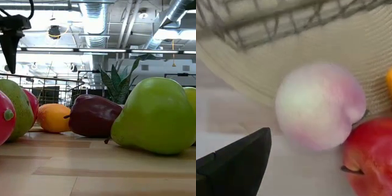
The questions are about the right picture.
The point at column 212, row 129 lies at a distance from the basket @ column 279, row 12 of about 0.136 meters.
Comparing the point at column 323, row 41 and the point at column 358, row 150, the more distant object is the point at column 323, row 41.
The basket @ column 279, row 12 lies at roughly 0.211 meters from the camera.
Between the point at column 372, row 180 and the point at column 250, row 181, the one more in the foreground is the point at column 250, row 181.
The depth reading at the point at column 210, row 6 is 0.207 meters.
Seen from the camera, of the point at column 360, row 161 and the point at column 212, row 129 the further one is the point at column 212, row 129.
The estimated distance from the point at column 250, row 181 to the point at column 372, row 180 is 0.097 meters.
